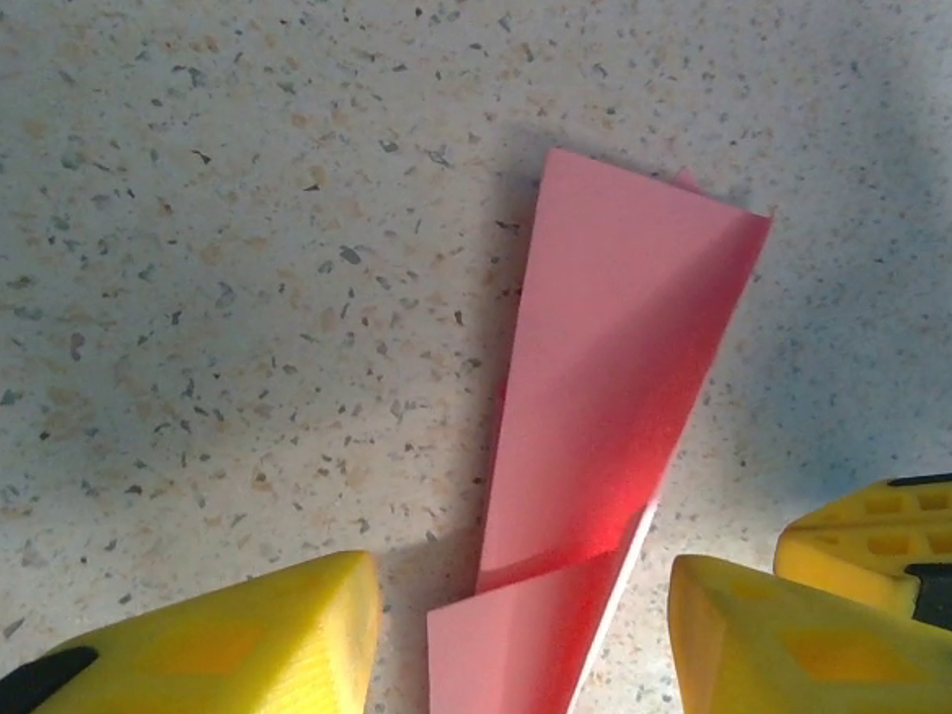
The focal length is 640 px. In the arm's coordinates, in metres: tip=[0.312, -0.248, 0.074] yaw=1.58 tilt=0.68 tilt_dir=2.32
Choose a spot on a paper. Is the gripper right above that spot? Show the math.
Paper: pixel (641, 261)
Going straight down, the gripper lands at: (385, 493)
Offset right in the picture ≈ 0.073 m
Offset up in the picture ≈ 0.057 m
Picture right, in the arm's axes = (cos(yaw), sin(yaw)) = (cos(1.58), sin(1.58)) = (-0.009, 1.000)
Picture up, in the arm's axes = (-sin(yaw), cos(yaw)) = (-1.000, -0.009)
Move = offset right * picture right + offset up * picture up = 0.073 * (-0.009, 1.000) + 0.057 * (-1.000, -0.009) = (-0.058, 0.072) m
Target = tip + move = (0.312, -0.248) + (-0.058, 0.072) = (0.254, -0.176) m
Distance to move = sqrt((-0.058)^2 + 0.072^2) = 0.092 m
Lined up (within 0.02 m)? 0.092 >= 0.02, so no
